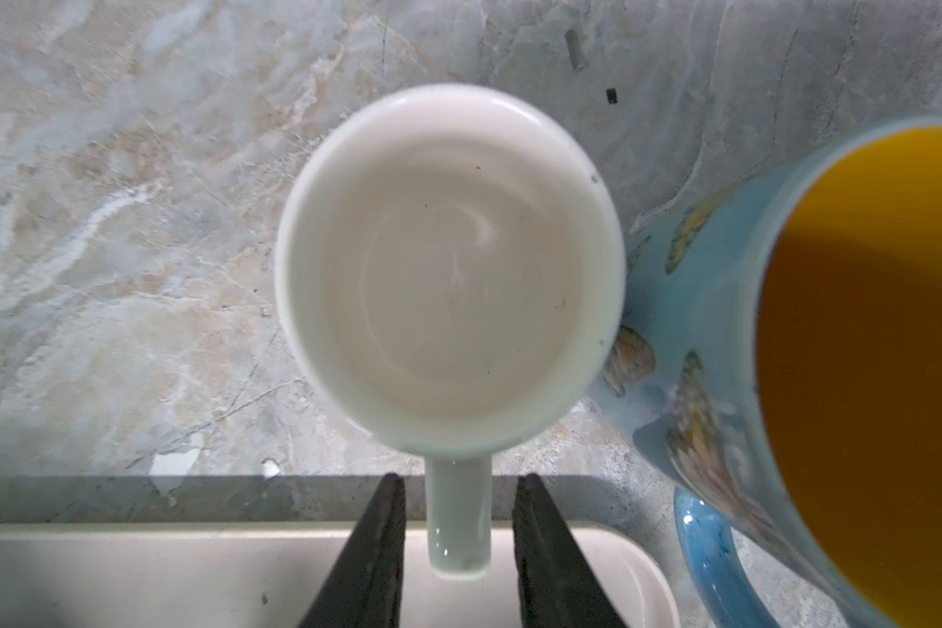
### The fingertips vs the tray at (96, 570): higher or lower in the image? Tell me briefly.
The fingertips are higher in the image.

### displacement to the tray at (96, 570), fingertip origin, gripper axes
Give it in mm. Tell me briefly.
About 137 mm to the left, 88 mm down and 35 mm forward.

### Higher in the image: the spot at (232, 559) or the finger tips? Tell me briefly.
The finger tips are higher in the image.

